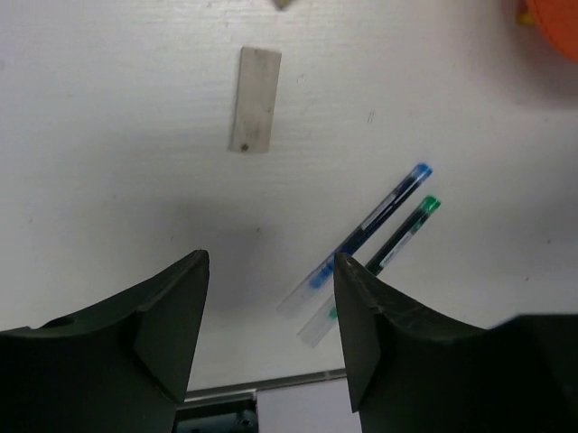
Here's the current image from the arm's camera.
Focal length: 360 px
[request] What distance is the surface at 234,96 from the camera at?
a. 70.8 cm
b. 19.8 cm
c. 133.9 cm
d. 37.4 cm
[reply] b
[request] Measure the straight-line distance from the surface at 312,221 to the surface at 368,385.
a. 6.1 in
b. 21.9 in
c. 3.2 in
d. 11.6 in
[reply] a
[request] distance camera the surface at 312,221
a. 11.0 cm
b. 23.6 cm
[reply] b
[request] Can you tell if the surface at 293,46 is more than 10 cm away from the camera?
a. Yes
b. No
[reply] a
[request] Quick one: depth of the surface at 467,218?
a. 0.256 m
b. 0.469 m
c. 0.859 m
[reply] a
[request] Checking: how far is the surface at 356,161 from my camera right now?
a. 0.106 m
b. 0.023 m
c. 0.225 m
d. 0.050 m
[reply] c
